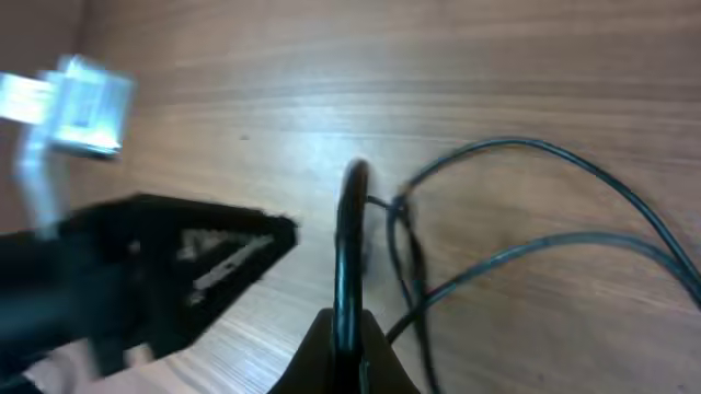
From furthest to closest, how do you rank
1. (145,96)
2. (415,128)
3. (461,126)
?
(145,96), (415,128), (461,126)

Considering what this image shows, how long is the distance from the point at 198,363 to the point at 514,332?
37.9cm

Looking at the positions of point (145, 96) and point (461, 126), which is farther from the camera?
point (145, 96)

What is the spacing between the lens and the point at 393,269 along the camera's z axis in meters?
0.341

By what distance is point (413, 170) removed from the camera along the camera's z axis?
0.341 m

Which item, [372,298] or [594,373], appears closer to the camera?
[594,373]

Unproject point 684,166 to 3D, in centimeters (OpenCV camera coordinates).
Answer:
(23.7, -2.0, 24.8)

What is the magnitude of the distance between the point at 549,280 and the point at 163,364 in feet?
1.601

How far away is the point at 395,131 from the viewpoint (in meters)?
0.353

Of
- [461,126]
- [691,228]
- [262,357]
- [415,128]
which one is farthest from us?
[262,357]

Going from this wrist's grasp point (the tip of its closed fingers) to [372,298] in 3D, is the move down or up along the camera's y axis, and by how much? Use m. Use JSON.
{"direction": "down", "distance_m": 0.066}

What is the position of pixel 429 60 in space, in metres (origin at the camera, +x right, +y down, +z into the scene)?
(0.080, -0.131, 0.343)

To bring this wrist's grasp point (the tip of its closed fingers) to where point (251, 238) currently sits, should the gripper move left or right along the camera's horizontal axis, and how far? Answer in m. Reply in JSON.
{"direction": "left", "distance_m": 0.049}

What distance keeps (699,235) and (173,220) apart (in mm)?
327

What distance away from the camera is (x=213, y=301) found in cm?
16.4

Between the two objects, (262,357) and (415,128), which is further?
(262,357)

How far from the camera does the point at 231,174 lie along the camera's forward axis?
45.3cm

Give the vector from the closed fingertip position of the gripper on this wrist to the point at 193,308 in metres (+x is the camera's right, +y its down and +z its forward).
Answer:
(-0.068, 0.015, 0.061)

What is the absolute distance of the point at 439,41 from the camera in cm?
34.0

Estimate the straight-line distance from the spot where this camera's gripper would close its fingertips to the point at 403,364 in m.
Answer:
0.268

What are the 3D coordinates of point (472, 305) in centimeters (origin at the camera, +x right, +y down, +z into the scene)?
(10.8, 9.5, 30.4)

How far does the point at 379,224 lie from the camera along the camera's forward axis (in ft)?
1.154

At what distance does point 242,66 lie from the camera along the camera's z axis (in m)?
0.464

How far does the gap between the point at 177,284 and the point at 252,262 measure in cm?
3.9

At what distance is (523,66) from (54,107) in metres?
0.324

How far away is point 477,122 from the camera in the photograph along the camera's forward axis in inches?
12.49

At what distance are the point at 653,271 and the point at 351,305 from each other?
278 mm
